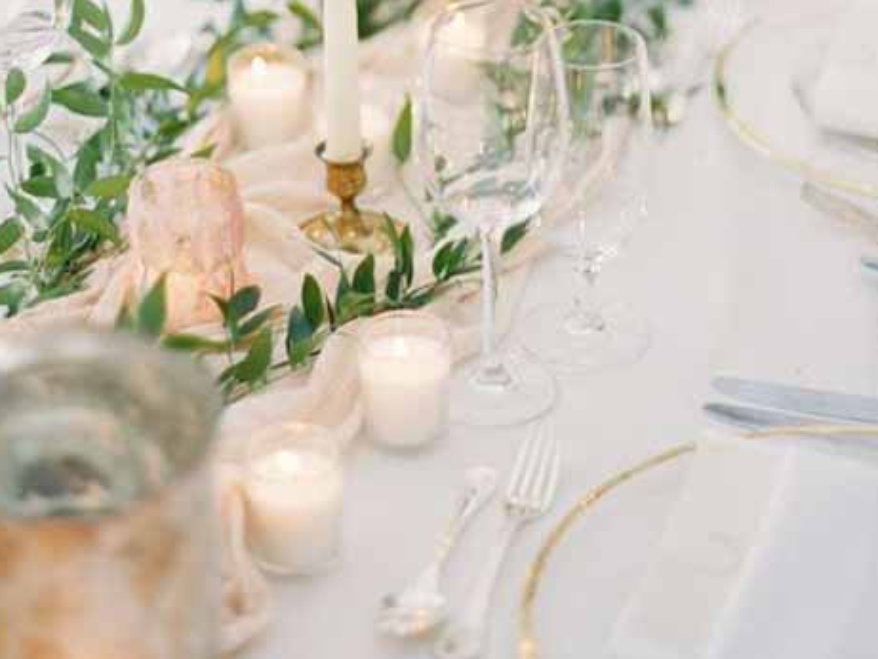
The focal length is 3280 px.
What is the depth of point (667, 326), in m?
1.67
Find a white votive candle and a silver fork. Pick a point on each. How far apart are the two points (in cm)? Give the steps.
White votive candle: pixel (294, 498), depth ~ 147.2 cm
Silver fork: pixel (515, 517), depth ~ 151.7 cm
Gap in the image plane ~ 10.2 cm
Depth gap = 151.7 - 147.2 = 4.5 cm
Distance = sqrt(gap in the image plane**2 + depth gap**2) = sqrt(10.2**2 + 4.5**2) = 11.1 cm
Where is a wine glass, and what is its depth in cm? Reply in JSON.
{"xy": [492, 166], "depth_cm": 158.5}
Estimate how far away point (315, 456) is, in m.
1.49
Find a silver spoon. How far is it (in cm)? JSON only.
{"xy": [425, 585], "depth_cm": 146.7}
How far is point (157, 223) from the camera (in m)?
1.62
